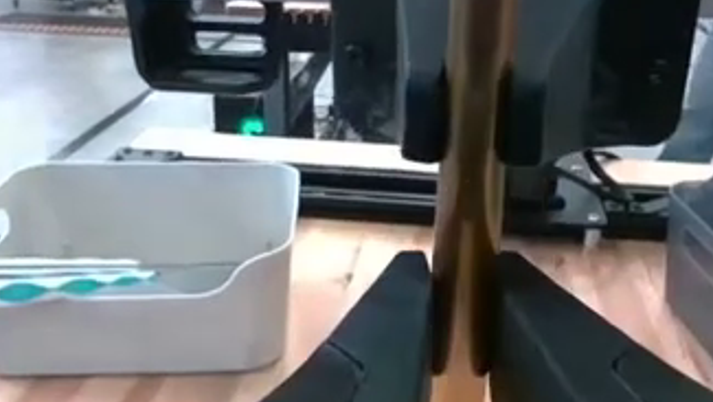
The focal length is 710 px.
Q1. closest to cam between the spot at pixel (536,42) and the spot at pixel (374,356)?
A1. The spot at pixel (374,356)

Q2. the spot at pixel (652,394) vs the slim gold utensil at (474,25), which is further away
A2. The slim gold utensil at (474,25)

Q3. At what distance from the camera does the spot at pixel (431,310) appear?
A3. 91 millimeters

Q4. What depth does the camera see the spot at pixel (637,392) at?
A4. 64 millimeters

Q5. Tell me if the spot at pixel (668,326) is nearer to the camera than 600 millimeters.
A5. Yes

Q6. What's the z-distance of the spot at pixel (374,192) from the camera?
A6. 633 millimeters

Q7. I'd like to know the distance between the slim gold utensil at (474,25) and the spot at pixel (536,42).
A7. 13 millimeters

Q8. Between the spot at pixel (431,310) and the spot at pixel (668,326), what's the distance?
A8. 436 millimeters

